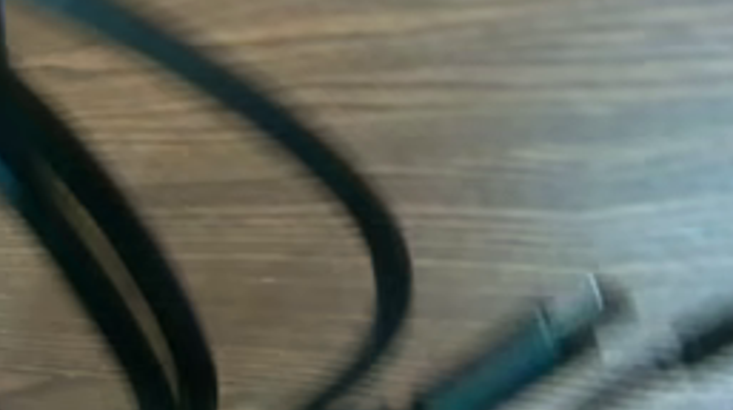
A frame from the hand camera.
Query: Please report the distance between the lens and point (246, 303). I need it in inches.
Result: about 15.4 in
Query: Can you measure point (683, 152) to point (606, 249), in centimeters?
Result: about 4.3 cm
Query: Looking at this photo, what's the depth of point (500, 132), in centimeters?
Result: about 36.3 cm
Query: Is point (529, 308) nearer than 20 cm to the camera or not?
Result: no
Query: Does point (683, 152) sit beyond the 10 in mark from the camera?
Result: yes
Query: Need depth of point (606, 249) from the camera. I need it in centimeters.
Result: about 33.9 cm
